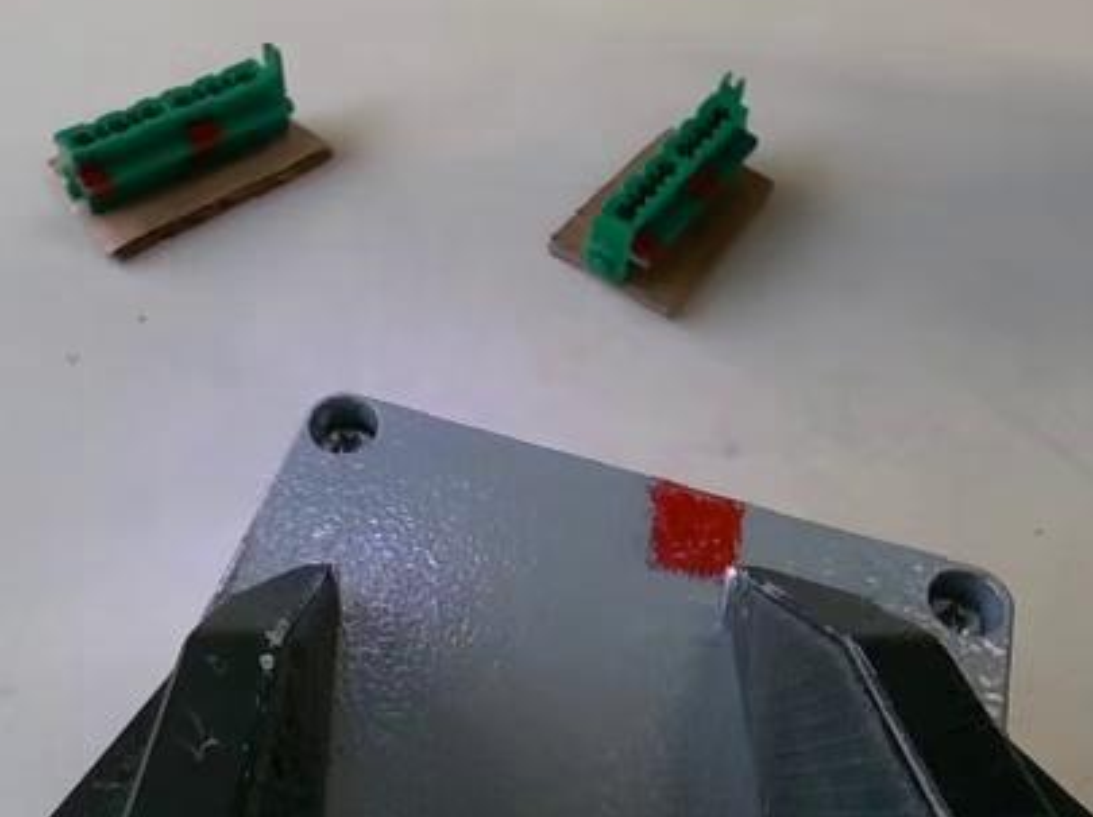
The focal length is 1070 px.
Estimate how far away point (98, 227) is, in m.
0.204
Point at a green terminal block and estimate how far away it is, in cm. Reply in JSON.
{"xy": [144, 146], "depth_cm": 20.1}
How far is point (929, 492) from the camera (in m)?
0.176
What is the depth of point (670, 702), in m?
0.099
